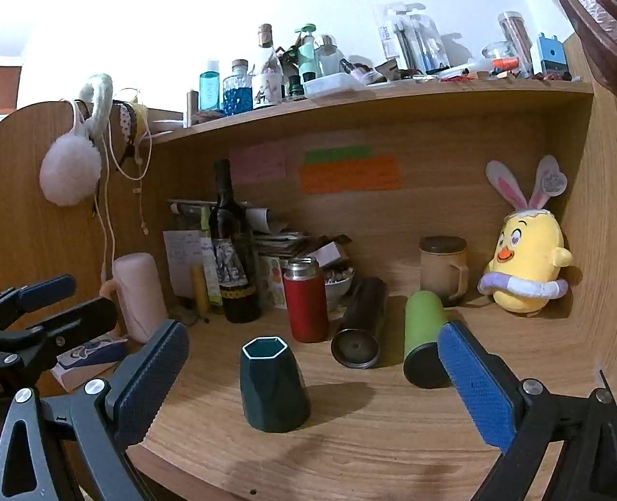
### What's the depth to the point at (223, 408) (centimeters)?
It's roughly 31 cm from the lens.

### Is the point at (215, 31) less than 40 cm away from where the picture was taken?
No.

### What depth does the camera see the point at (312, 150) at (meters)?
Maybe 0.60 m.

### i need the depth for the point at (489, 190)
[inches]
20 in or so.

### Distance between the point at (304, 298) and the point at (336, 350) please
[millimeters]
About 92 mm, straight-line.

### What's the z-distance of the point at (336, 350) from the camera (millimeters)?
It's roughly 380 mm from the lens.

